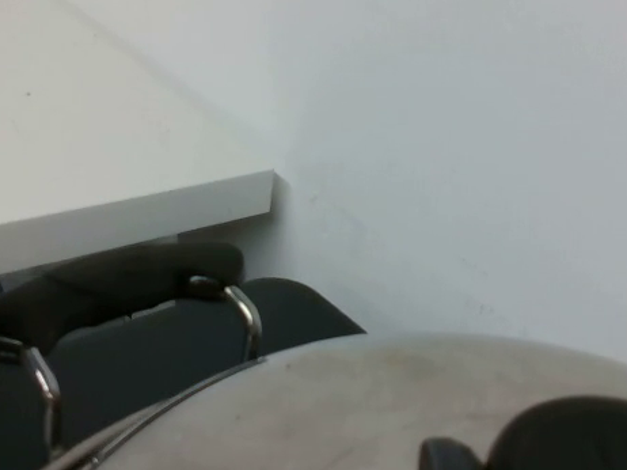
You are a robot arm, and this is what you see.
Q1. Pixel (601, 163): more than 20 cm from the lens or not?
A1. Yes

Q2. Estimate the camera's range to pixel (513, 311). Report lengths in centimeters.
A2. It's 46.6 cm away.

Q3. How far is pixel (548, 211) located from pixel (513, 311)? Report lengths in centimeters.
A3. They're about 6.6 cm apart.

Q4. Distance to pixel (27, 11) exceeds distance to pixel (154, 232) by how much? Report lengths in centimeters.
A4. 24.7 cm farther.

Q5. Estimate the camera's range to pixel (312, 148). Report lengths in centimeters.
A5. That's 57.0 cm.

